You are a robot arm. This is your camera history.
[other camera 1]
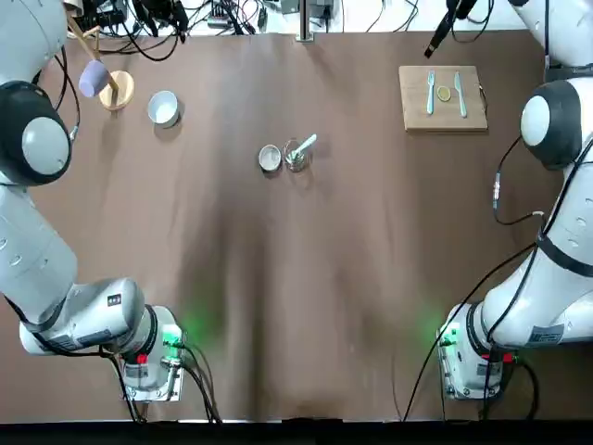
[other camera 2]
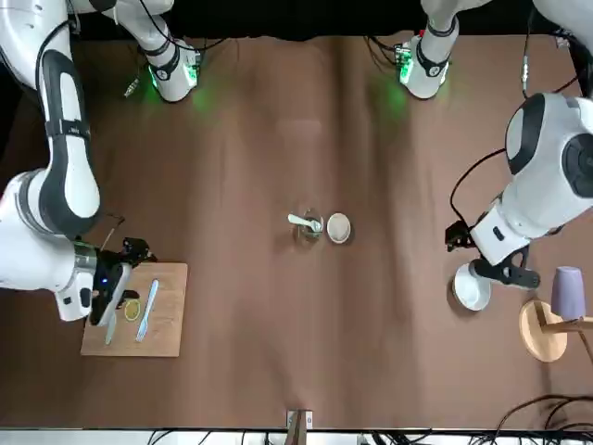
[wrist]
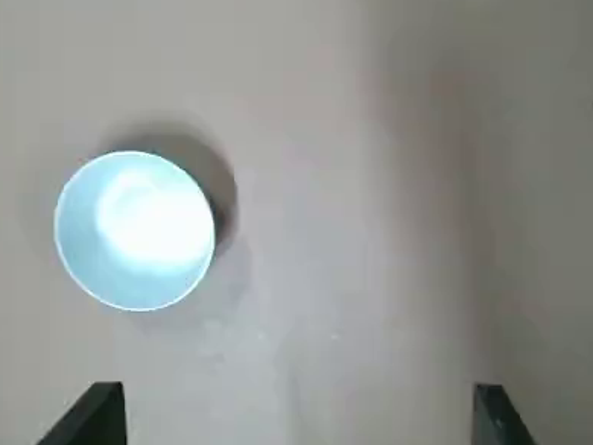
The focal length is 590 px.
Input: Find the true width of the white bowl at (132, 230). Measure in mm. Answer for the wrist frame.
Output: 118
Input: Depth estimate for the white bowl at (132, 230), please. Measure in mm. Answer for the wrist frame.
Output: 469
